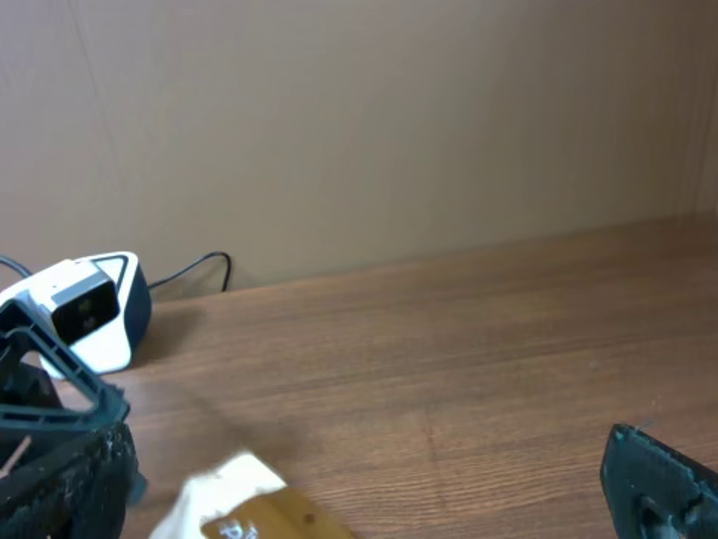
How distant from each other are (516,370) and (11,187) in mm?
600

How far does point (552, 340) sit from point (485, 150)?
27.3cm

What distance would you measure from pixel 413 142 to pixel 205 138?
0.25 metres

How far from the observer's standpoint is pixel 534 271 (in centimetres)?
56.4

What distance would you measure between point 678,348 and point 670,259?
18.4 centimetres

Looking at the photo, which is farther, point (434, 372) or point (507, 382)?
point (434, 372)

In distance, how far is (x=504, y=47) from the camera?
1.841ft

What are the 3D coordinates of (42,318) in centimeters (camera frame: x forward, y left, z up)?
(26.6, 17.2, -2.7)

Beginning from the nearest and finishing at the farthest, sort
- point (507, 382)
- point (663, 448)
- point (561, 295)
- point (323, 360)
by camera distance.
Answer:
1. point (663, 448)
2. point (507, 382)
3. point (323, 360)
4. point (561, 295)

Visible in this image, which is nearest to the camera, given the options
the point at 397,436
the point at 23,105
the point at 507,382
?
the point at 397,436

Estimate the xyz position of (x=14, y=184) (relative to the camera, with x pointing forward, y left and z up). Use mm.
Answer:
(578, 408, 100)

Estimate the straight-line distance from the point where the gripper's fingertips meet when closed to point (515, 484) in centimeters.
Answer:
25.3

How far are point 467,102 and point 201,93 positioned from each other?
31.2 centimetres

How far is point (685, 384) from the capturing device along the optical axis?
36.2cm

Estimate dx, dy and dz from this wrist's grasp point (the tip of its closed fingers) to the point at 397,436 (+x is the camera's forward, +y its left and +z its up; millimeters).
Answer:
(263, -26, -89)

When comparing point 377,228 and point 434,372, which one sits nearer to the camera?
point 434,372

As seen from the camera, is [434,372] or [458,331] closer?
[434,372]

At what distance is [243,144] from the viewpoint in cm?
58.1

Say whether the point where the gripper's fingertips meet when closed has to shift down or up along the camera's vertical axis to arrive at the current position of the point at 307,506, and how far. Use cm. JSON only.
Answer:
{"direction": "down", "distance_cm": 10.6}

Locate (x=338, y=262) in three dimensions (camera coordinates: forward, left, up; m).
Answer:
(0.651, 0.026, 0.009)

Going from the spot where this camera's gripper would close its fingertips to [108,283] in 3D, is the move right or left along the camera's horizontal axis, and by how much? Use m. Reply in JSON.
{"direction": "left", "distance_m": 0.159}

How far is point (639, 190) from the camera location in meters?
0.64

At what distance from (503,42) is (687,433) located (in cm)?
44.8

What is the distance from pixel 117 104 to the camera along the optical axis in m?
0.55

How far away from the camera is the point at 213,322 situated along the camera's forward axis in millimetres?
564

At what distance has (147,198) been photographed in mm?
596

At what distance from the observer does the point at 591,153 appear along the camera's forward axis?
61.9 cm
